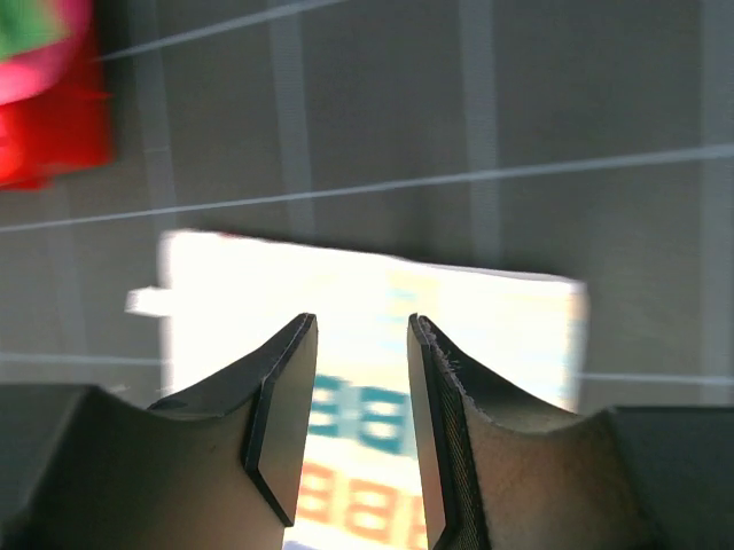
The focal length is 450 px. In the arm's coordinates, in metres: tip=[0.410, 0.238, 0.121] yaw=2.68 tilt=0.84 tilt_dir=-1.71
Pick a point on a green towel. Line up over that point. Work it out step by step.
Green towel: pixel (31, 25)
Spot straight below the gripper: (426, 290)
Gap right in the image ≈ -0.205 m
Gap up in the image ≈ 0.143 m
Image right, in the arm's axes = (cos(yaw), sin(yaw)) = (cos(2.68), sin(2.68)) = (-0.895, 0.445)
Image up, in the arm's axes = (-sin(yaw), cos(yaw)) = (-0.445, -0.895)
Move = gap right · image right + gap up · image up = -0.205 · (-0.895, 0.445) + 0.143 · (-0.445, -0.895) = (0.120, -0.219) m
New position = tip + move = (0.410, 0.238) + (0.120, -0.219) = (0.530, 0.019) m
Distance to move = √(0.120² + (-0.219)²) = 0.250 m
Lined up before moving (within 0.02 m)? 0.250 ≥ 0.02, so no
